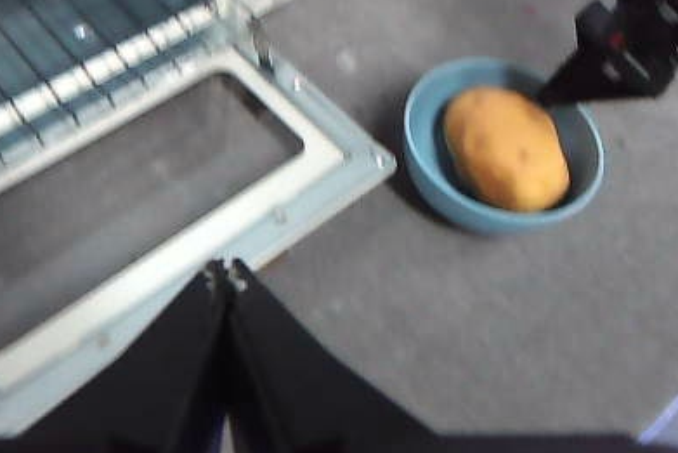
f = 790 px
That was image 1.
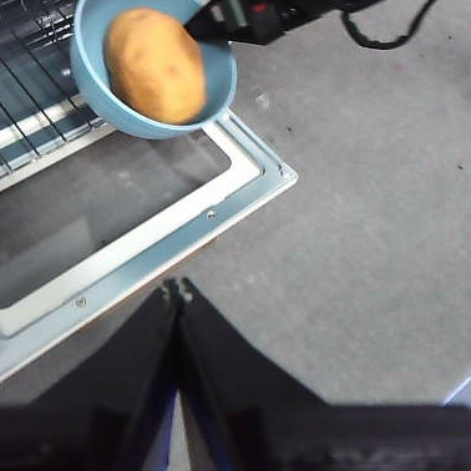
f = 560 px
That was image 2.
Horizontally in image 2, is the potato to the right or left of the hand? Left.
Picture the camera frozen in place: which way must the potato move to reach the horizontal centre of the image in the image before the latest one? Left.
